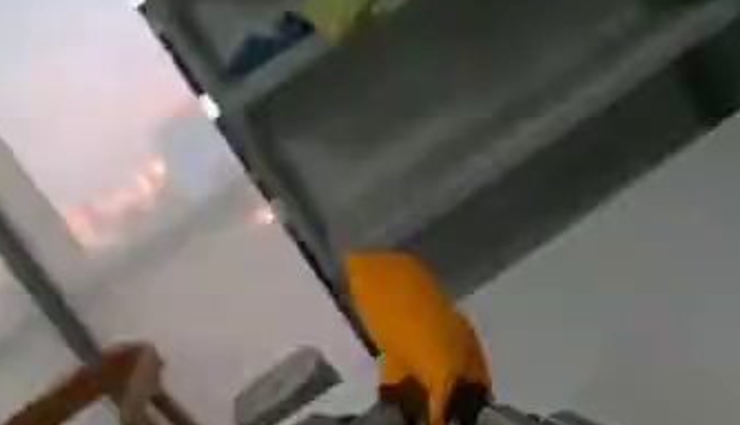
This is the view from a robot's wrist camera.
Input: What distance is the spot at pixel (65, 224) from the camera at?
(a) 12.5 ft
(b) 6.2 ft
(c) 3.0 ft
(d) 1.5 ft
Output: (b)
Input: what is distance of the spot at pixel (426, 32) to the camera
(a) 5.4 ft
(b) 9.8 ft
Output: (a)
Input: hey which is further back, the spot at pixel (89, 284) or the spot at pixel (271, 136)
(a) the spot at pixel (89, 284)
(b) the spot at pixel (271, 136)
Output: (a)
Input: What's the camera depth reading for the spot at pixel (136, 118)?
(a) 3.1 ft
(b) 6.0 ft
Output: (b)
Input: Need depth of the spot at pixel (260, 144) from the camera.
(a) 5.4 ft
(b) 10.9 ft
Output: (a)
